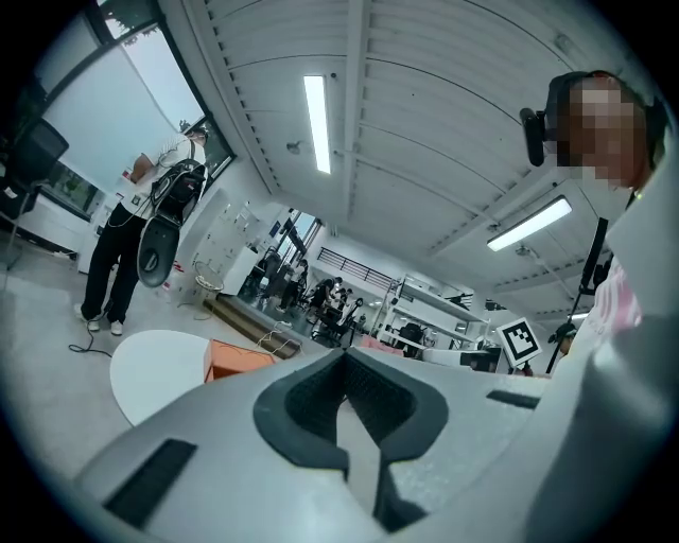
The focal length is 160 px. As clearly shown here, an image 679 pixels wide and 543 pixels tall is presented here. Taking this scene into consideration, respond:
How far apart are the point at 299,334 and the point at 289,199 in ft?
10.17

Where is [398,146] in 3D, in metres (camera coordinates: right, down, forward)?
(0.690, -1.486, 1.597)

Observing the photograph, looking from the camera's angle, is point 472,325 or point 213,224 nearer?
point 213,224

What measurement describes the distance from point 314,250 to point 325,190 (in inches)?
143.24

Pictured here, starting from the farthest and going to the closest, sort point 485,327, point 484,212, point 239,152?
point 485,327 → point 239,152 → point 484,212

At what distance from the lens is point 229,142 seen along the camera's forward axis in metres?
2.11

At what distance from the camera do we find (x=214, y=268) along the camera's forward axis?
7.804ft

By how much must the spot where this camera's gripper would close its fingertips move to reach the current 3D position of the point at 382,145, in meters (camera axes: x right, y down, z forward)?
(0.506, -1.599, 1.562)

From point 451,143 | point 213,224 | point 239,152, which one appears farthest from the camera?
point 239,152

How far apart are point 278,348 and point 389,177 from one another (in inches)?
120.39

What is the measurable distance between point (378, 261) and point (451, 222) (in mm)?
4278

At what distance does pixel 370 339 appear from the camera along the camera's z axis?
2236 mm

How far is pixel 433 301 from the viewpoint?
2762mm

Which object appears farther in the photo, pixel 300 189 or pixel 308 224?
pixel 308 224

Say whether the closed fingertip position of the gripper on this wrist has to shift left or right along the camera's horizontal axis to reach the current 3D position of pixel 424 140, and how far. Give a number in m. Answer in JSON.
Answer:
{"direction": "right", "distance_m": 0.917}

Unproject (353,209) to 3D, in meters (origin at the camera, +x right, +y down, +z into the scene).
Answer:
(0.265, -1.257, 3.208)

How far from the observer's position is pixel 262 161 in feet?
8.97

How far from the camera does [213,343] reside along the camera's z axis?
0.43 meters

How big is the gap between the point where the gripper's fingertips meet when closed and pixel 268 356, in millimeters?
629

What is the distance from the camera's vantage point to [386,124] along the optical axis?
4.554ft

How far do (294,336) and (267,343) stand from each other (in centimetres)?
68.6

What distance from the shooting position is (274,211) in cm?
409.4

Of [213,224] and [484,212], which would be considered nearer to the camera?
[484,212]

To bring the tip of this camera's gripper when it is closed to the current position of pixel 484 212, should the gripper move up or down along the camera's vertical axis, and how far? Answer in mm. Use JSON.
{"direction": "up", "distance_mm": 808}

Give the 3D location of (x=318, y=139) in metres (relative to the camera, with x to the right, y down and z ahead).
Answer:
(-0.256, -1.503, 1.539)

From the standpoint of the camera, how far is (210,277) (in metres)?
2.23

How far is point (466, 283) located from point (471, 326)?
0.97 meters
